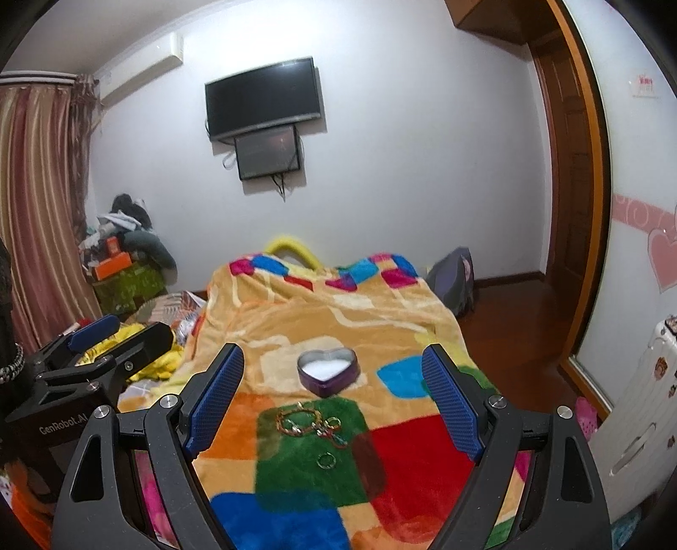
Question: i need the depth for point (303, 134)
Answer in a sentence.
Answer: The picture puts point (303, 134) at a depth of 4.7 ft.

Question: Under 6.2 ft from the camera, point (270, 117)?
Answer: yes

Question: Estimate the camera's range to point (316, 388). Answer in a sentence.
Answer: The z-distance from the camera to point (316, 388) is 1.2 ft.

